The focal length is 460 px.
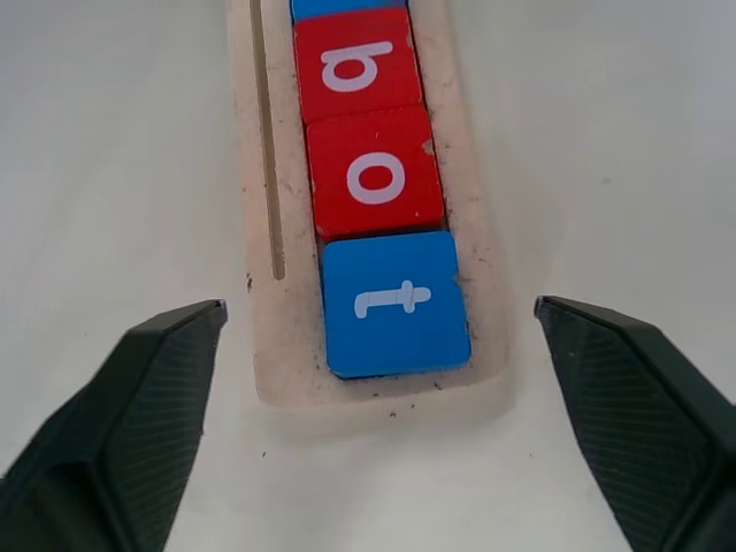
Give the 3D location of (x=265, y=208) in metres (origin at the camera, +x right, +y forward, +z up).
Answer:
(-0.026, 0.122, 0.018)

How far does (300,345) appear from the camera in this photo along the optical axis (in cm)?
11.0

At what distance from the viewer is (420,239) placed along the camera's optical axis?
0.106 meters

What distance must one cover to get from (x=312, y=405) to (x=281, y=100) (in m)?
0.084

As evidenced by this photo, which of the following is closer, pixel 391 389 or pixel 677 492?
pixel 677 492

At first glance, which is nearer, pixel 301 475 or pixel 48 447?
pixel 48 447

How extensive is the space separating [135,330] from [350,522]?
7.6cm

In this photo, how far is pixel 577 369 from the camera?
0.085 meters

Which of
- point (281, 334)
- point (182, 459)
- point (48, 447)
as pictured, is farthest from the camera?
point (281, 334)

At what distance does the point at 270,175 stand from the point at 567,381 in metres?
0.089

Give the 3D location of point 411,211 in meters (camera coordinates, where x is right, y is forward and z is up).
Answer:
(0.012, 0.109, 0.015)

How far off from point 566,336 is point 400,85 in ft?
0.244

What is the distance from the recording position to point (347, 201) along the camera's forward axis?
0.112m

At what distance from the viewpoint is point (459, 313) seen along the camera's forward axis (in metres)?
0.101

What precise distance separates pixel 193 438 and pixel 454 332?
57 millimetres

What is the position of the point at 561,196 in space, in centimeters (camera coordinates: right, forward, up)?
(6.0, 13.5, 2.4)

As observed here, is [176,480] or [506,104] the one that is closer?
[176,480]

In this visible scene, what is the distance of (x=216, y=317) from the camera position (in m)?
0.095

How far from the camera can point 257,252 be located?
0.119m

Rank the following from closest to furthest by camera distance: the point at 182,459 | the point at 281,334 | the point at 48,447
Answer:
the point at 48,447
the point at 182,459
the point at 281,334

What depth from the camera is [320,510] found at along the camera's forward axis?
119 millimetres

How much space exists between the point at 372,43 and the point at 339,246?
2.31 inches

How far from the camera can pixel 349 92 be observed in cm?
11.9
